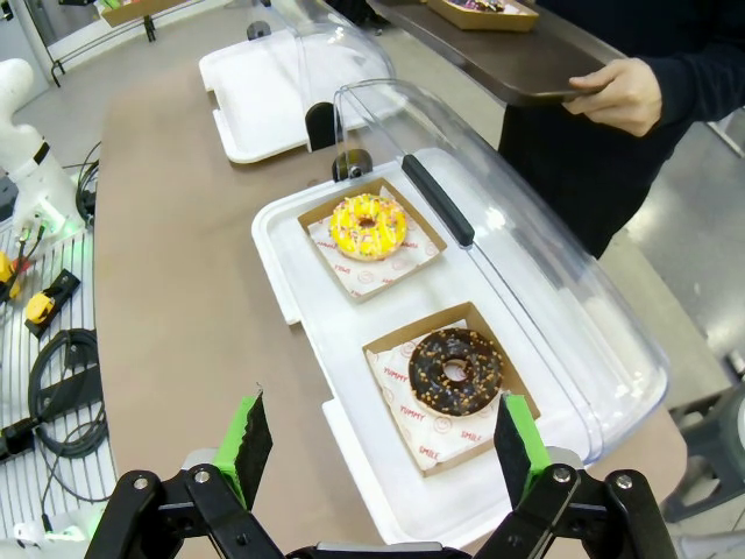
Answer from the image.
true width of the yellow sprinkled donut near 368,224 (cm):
9.3
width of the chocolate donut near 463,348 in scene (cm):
9.1
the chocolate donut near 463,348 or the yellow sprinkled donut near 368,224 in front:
chocolate donut
